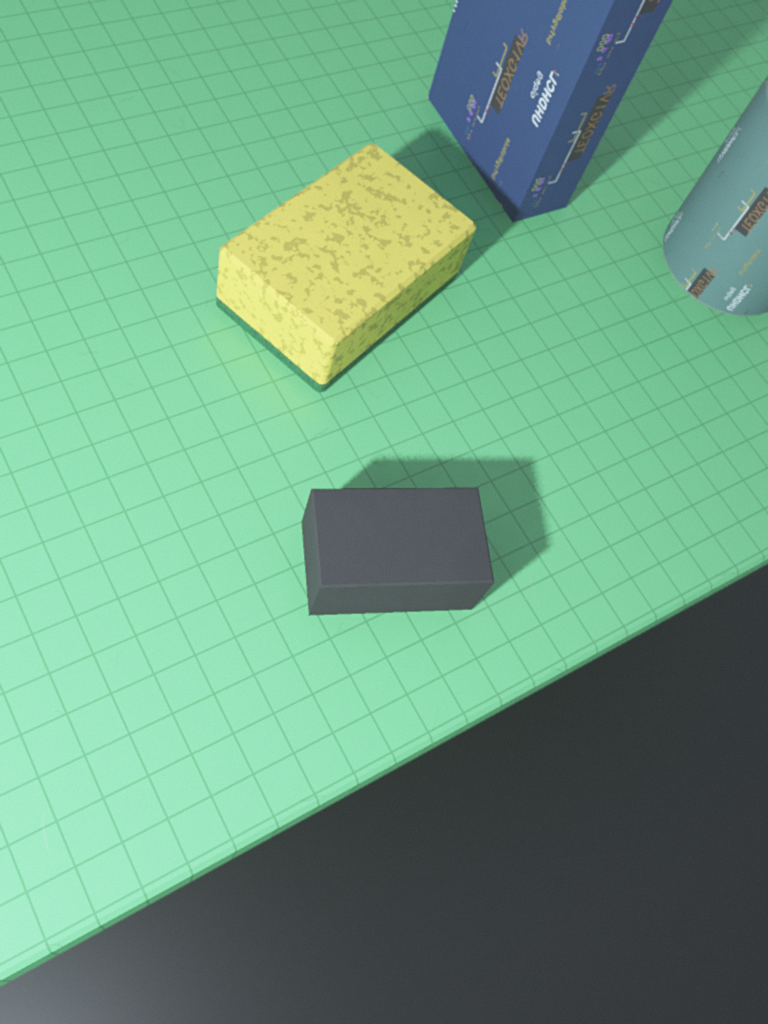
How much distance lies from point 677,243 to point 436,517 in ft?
0.748

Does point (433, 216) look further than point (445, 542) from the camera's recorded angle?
Yes

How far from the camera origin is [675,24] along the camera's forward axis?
61.0 centimetres

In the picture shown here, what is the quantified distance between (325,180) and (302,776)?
26.4cm

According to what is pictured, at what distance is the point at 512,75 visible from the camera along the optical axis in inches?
18.10

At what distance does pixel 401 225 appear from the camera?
1.417 feet

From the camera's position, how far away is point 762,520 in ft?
1.477

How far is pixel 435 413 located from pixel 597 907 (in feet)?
2.521

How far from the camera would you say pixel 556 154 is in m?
0.465

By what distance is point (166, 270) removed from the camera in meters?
0.443

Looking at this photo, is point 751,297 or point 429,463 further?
point 751,297

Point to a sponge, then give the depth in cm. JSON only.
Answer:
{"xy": [342, 265], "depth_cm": 41.4}

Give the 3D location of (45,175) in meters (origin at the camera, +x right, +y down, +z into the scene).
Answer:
(-0.162, -0.161, 0.453)

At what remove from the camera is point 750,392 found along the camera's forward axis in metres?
0.484

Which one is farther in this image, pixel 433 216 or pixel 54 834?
pixel 433 216

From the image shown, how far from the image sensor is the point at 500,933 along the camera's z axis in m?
0.980

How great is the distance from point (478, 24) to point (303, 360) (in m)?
0.200

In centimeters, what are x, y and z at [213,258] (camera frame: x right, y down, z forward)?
(-8.2, -12.1, 45.2)
